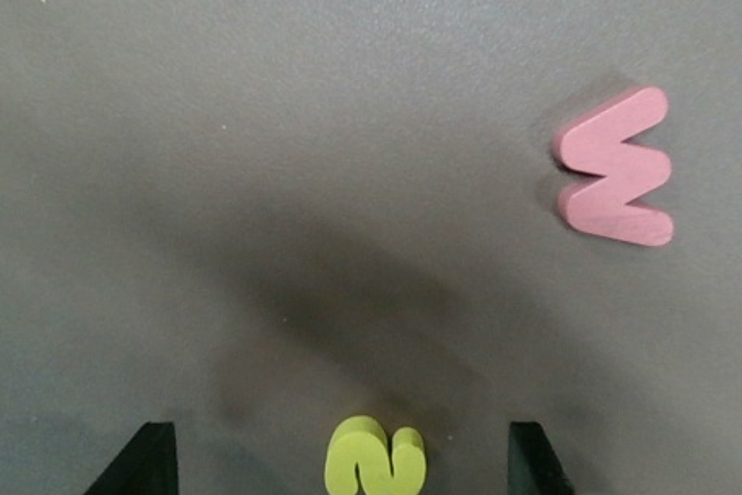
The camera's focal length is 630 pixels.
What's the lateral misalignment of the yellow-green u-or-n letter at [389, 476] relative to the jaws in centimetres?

right: 1.2 centimetres

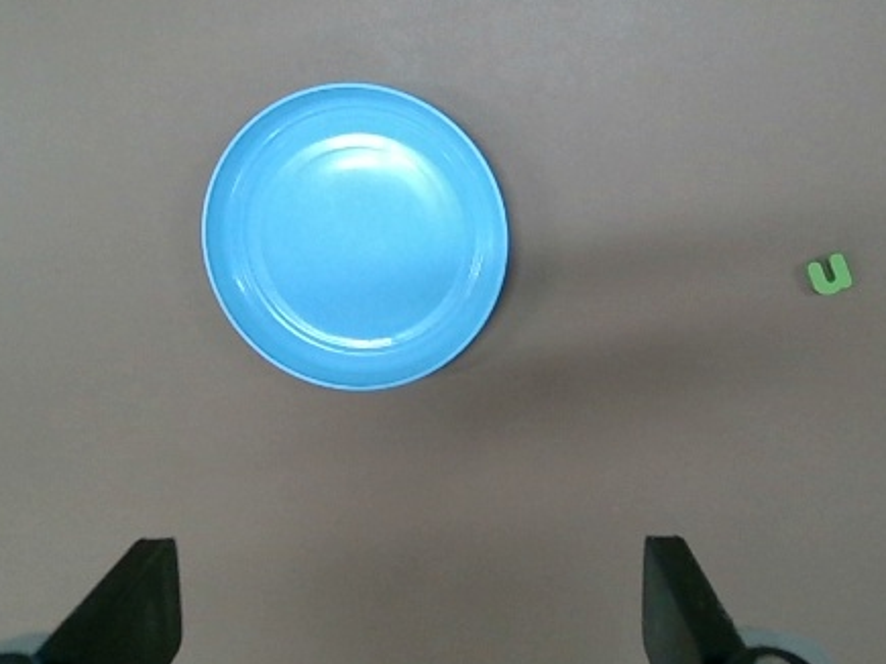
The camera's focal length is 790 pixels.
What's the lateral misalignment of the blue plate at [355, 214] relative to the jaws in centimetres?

left: 6.1 centimetres

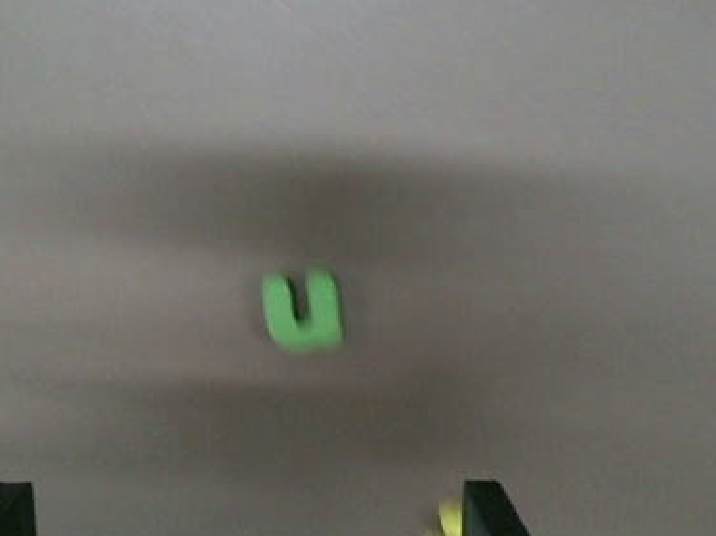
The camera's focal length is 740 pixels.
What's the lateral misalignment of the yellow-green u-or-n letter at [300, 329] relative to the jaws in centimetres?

right: 1.2 centimetres

